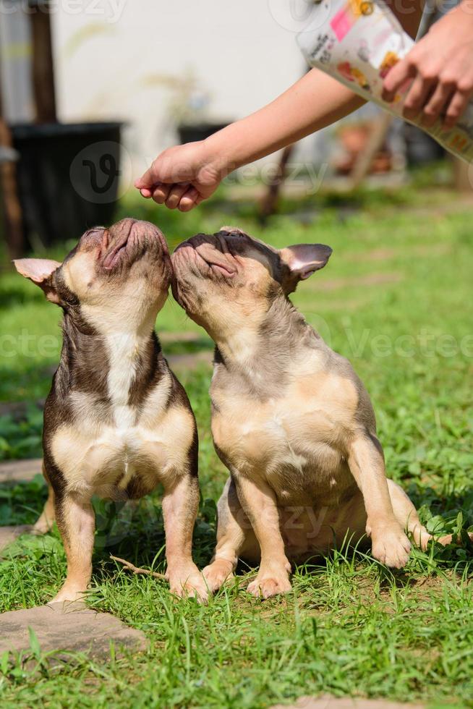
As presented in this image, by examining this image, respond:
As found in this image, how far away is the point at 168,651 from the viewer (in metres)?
2.52

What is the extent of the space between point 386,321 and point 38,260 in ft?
14.7

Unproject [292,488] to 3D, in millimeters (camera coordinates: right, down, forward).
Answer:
(205, 490, 3230)

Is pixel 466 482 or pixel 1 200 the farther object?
pixel 1 200

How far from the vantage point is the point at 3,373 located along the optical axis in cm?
651

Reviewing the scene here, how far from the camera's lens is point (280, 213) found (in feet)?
44.4

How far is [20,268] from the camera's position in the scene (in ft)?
10.8

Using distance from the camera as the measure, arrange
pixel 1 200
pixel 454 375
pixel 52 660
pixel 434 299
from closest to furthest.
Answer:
pixel 52 660 → pixel 454 375 → pixel 434 299 → pixel 1 200

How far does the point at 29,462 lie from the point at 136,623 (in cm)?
204

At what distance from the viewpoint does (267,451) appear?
3.12 metres

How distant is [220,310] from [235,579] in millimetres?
963

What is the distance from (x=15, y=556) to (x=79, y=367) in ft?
2.73

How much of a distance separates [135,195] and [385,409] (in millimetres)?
11330

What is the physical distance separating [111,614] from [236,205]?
1196 cm

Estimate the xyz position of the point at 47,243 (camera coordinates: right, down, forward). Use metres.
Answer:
(-2.31, -1.36, 10.80)

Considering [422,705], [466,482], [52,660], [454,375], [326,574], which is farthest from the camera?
[454,375]

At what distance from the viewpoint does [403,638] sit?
254 centimetres

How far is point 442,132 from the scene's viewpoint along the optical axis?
7.41 ft

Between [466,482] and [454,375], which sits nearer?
[466,482]

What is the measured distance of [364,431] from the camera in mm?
3107

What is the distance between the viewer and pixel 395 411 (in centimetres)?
483

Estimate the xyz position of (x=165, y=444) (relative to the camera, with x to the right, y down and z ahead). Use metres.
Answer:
(-0.25, 0.32, 3.13)

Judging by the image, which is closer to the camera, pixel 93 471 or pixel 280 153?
pixel 93 471
